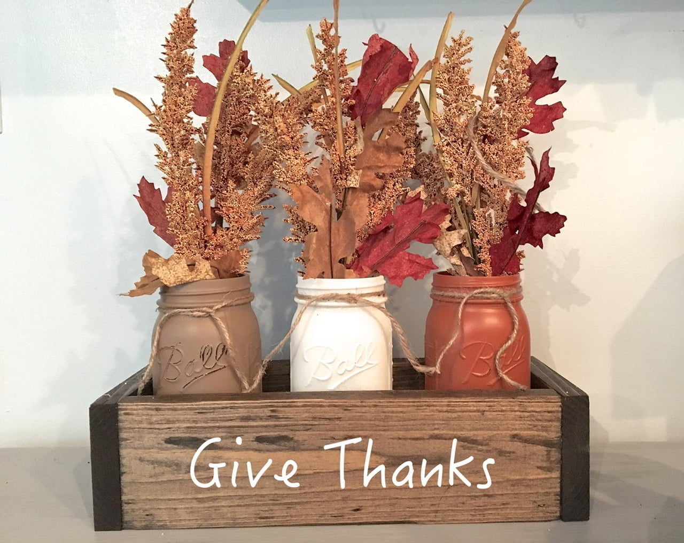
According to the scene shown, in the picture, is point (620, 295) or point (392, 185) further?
point (620, 295)

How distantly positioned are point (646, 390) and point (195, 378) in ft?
1.91

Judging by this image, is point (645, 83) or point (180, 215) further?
point (645, 83)

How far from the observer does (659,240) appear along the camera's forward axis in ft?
2.40

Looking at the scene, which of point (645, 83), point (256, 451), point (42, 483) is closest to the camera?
point (256, 451)

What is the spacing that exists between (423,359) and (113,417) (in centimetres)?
36

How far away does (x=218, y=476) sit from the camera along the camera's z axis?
484mm

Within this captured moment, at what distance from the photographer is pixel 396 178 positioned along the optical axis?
22.2 inches

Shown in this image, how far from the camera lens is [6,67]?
0.73 metres

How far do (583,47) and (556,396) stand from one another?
47 cm

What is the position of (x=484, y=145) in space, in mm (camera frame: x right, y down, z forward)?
(137, -121, 539)

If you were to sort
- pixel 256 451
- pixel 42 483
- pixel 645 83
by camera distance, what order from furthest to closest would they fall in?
1. pixel 645 83
2. pixel 42 483
3. pixel 256 451

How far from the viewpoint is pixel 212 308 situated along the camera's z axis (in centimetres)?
52

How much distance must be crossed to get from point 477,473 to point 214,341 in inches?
10.3

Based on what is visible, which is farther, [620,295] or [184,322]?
[620,295]

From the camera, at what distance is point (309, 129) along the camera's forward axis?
2.37 feet

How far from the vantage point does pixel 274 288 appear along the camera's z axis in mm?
736

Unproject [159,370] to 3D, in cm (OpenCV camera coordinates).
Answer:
(-17, 9, 52)

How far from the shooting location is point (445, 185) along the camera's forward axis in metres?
0.59

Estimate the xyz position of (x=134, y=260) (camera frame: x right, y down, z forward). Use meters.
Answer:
(-0.28, -0.02, 0.75)

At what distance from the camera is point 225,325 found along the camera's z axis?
521 millimetres

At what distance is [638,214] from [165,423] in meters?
0.62

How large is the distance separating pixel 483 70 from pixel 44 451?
2.43 feet
